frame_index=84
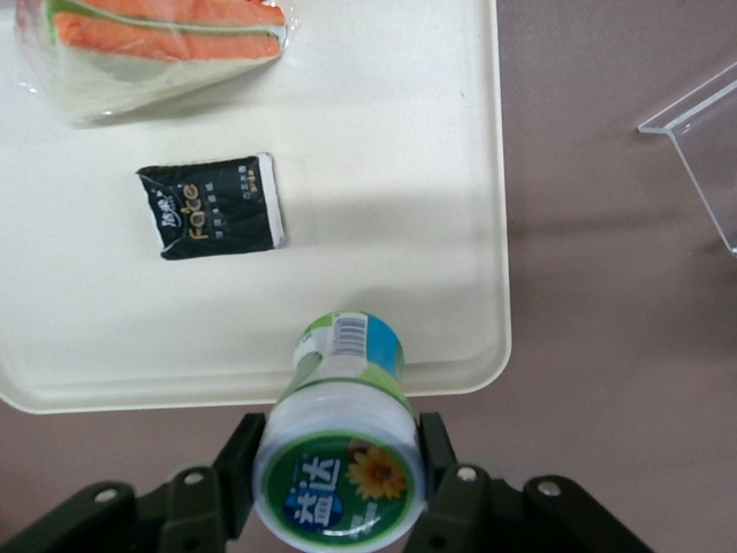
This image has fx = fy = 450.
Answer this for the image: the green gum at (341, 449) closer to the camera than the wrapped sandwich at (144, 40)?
Yes.

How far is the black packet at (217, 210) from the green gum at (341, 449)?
16.7 centimeters.

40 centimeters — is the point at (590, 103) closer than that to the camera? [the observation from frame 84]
Yes.

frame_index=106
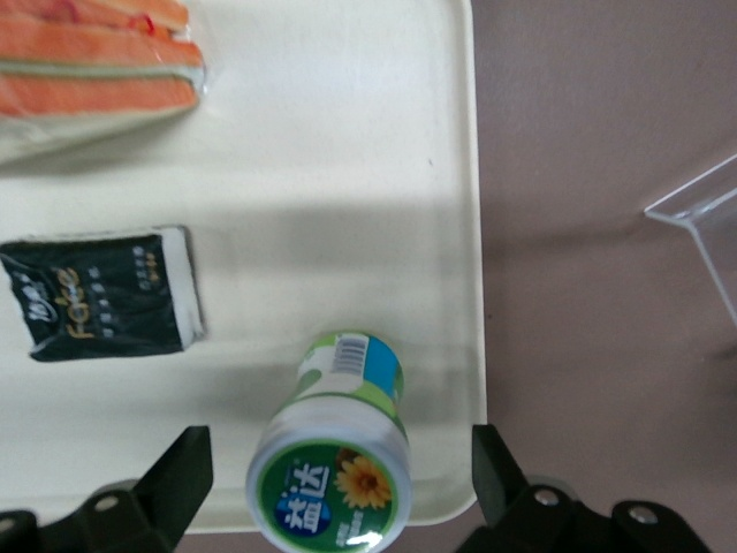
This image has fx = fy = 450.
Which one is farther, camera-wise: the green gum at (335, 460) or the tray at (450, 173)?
The tray.

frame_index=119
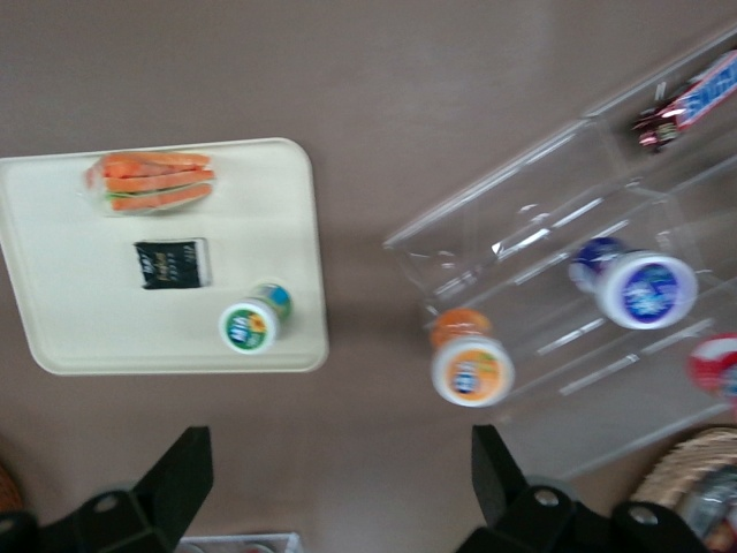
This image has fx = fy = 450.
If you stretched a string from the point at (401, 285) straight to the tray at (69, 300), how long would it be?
41.0 centimeters.

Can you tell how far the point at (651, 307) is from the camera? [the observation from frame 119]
31.2 centimeters.

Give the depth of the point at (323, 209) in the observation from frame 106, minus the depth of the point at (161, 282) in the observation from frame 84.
-9.9 centimeters.

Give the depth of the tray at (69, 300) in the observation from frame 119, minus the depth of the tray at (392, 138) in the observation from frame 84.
28.9 centimeters.

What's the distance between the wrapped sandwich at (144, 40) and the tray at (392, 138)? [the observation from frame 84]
13.1 centimeters.

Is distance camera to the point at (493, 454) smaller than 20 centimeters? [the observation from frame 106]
Yes.

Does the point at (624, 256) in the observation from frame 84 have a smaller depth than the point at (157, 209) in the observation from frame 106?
No.

